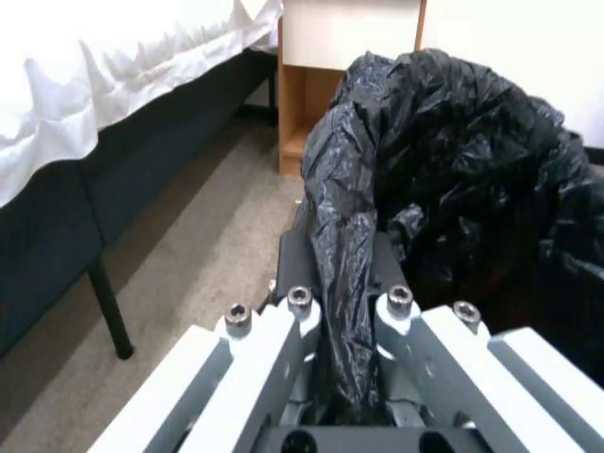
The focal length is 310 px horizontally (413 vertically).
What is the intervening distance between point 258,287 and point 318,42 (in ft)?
1.76

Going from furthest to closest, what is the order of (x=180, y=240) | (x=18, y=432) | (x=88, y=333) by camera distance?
(x=180, y=240), (x=88, y=333), (x=18, y=432)

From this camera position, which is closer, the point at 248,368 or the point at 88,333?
the point at 248,368

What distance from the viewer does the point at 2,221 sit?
31.6cm

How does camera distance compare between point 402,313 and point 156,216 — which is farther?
point 156,216

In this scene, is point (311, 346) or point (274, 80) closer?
point (311, 346)

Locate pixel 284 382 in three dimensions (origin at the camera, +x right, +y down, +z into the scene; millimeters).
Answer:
(-4, 29, 76)

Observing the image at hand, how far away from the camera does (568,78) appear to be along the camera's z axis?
1.07 meters

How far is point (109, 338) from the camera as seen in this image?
23.66 inches

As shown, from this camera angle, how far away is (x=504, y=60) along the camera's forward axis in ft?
3.60

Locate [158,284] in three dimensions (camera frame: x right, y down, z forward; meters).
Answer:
(-0.330, 0.101, 0.705)

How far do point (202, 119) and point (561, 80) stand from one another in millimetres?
1231

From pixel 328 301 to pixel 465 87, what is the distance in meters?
0.11

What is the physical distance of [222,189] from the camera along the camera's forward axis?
3.223 ft

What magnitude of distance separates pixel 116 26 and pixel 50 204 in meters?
0.18

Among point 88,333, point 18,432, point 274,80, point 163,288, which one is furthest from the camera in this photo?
point 274,80

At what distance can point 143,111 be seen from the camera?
0.50 meters

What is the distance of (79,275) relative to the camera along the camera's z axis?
0.43 m

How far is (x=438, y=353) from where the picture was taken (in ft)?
0.23

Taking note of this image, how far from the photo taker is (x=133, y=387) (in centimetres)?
54.3

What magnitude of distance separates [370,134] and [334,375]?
0.07 metres

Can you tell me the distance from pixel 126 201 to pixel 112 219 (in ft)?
0.11

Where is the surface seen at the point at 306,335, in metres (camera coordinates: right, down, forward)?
(0.001, 0.023, 0.085)
